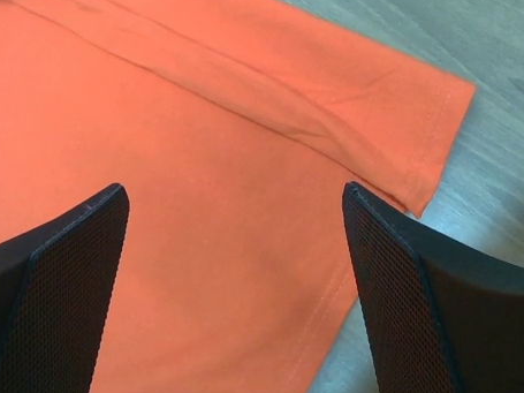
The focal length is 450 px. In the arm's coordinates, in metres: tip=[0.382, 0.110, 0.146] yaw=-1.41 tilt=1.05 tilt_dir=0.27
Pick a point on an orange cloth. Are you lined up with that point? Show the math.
Orange cloth: at (61, 59)
Going straight down, the gripper lands at: (281, 201)
Offset right in the picture ~ -0.153 m
Offset up in the picture ~ 0.100 m
Picture right, in the arm's axes = (cos(yaw), sin(yaw)) = (cos(-1.41), sin(-1.41)) = (0.160, -0.987)
Picture up, in the arm's axes = (-sin(yaw), cos(yaw)) = (0.987, 0.160)
Move = offset right * picture right + offset up * picture up = -0.153 * (0.160, -0.987) + 0.100 * (0.987, 0.160) = (0.074, 0.167) m
Goal = tip + move = (0.382, 0.110) + (0.074, 0.167) = (0.456, 0.277) m
Distance to move = sqrt(0.074**2 + 0.167**2) = 0.183 m
Lined up (within 0.02 m)? 0.183 >= 0.02, so no
